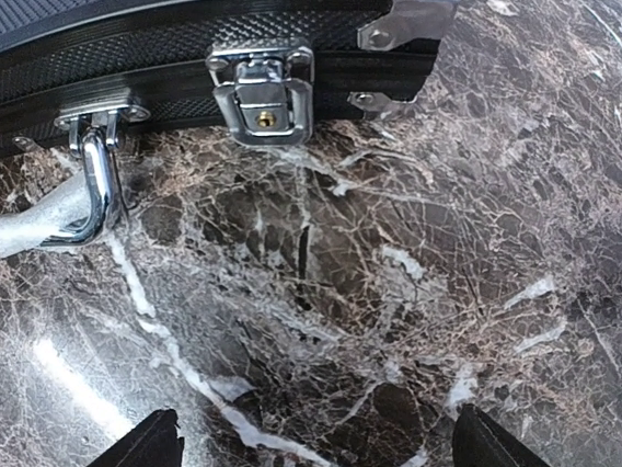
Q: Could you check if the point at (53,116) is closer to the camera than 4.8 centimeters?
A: no
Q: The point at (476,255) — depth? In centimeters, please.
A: approximately 11.7 centimeters
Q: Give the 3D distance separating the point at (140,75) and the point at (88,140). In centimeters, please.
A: approximately 2.9 centimeters
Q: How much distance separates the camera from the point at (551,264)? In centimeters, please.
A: approximately 11.6 centimeters
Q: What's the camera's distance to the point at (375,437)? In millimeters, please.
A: approximately 107 millimeters
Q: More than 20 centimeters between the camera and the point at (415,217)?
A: no
